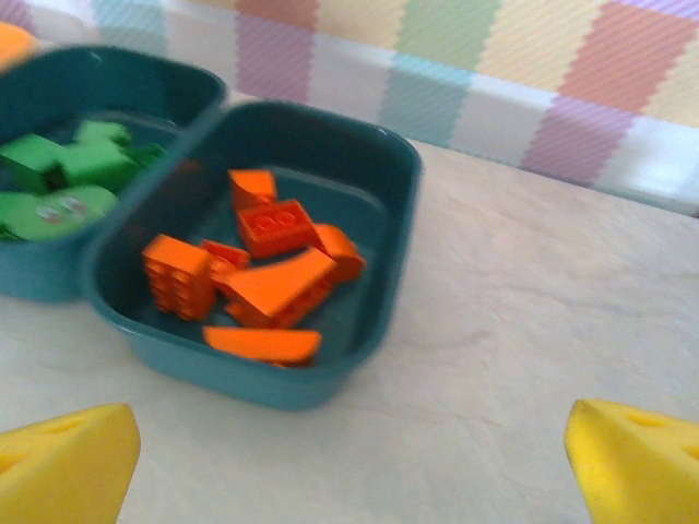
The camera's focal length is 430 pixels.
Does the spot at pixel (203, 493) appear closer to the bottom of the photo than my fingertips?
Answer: Yes.
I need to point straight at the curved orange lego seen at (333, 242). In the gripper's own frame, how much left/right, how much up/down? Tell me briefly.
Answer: Go 10 millimeters left and 48 millimeters down.
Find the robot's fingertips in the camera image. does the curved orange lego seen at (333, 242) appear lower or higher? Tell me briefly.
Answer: In the camera image, the curved orange lego seen at (333, 242) appears higher than the robot's fingertips.
